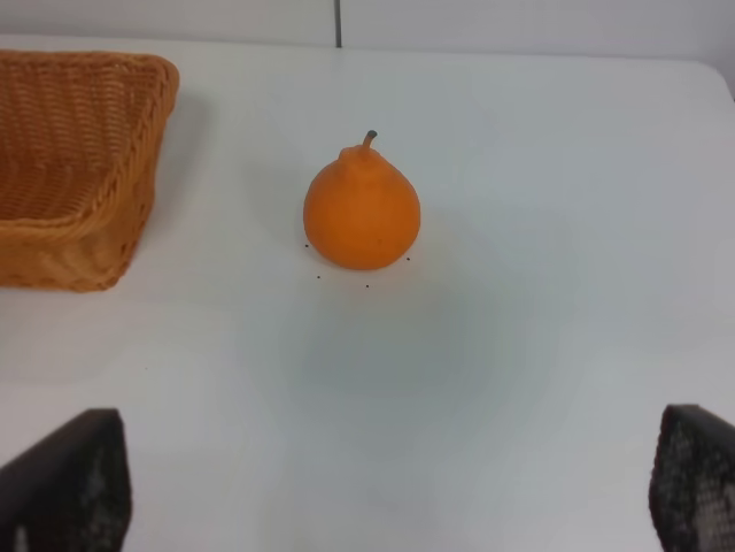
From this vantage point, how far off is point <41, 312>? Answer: 486 mm
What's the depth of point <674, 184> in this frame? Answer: 549 mm
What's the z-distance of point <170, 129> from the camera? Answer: 623 mm
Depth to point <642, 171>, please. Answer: 560 mm
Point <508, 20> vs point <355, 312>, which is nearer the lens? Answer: point <355, 312>
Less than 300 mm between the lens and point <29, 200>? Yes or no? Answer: no
